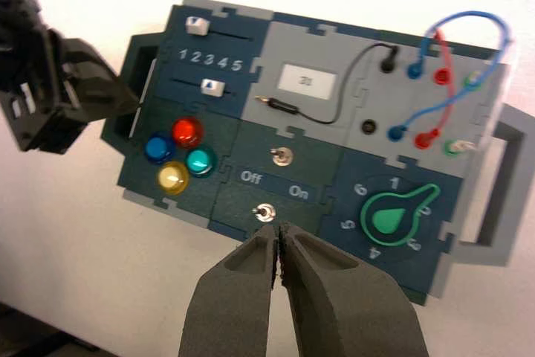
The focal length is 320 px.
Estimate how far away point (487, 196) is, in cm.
32.7
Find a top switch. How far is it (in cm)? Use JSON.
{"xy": [198, 24], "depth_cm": 30.5}
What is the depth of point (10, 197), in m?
0.473
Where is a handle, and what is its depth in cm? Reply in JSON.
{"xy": [519, 129], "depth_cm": 25.0}
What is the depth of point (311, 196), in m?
0.284
